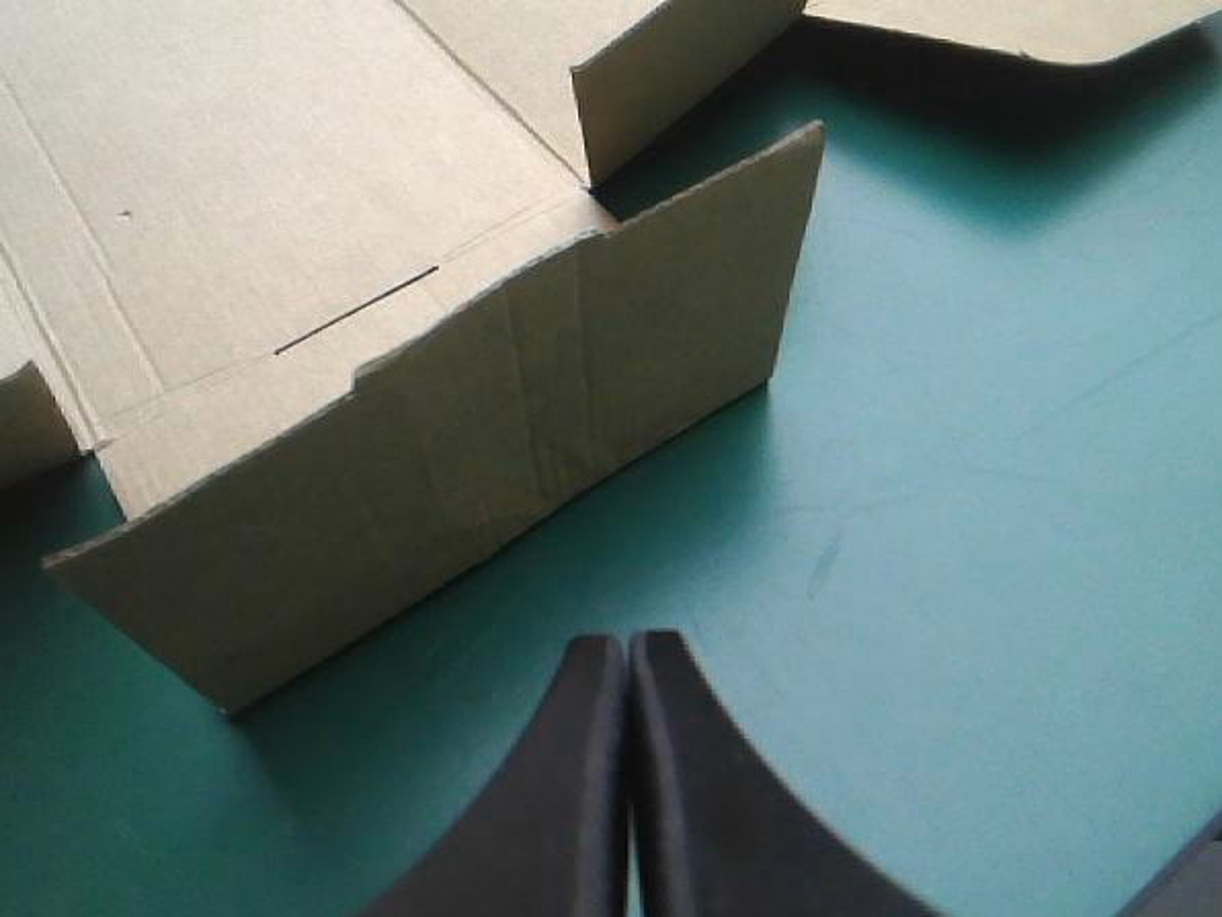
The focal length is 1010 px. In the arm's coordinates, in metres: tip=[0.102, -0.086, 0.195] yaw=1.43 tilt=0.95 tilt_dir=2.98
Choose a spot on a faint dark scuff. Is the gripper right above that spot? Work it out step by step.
Faint dark scuff: at (823, 563)
Going straight down, the gripper lands at: (611, 908)
Gap right in the image ≈ 0.061 m
Gap up in the image ≈ 0.085 m
Image right, in the arm's axes = (cos(yaw), sin(yaw)) = (cos(1.43), sin(1.43)) = (0.140, 0.990)
Image up, in the arm's axes = (-sin(yaw), cos(yaw)) = (-0.990, 0.140)
Move = gap right * image right + gap up * image up = 0.061 * (0.140, 0.990) + 0.085 * (-0.990, 0.140) = (-0.076, 0.072) m
New position = tip + move = (0.102, -0.086) + (-0.076, 0.072) = (0.026, -0.014) m
Distance to move = sqrt((-0.076)^2 + 0.072^2) = 0.105 m
Lined up (within 0.02 m)? 0.105 >= 0.02, so no
